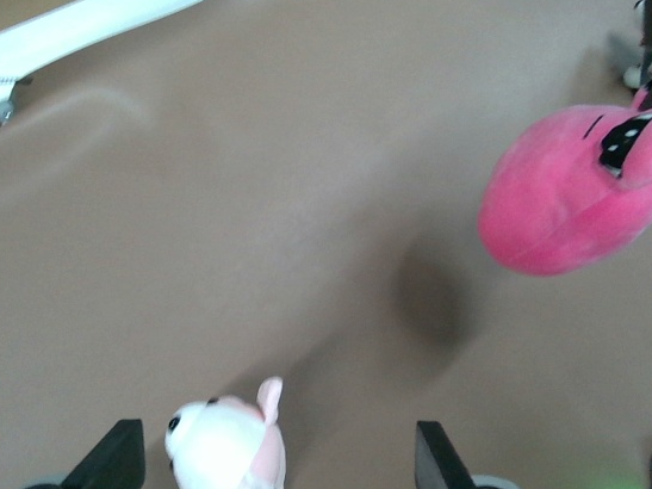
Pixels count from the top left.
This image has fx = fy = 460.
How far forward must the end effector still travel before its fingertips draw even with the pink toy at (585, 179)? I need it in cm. 21.3 cm
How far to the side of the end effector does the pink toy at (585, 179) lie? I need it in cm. right 23.0 cm
